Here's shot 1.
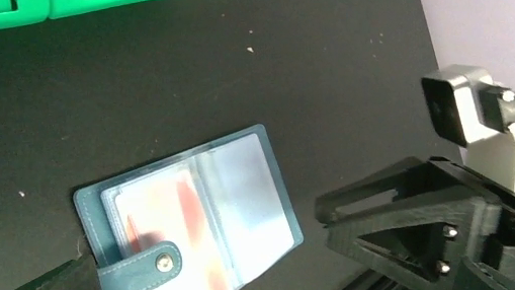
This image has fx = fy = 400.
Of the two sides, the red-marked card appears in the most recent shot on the left.
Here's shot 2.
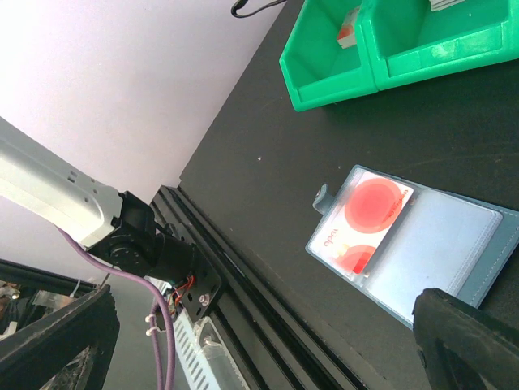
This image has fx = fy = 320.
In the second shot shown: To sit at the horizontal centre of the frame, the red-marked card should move left.
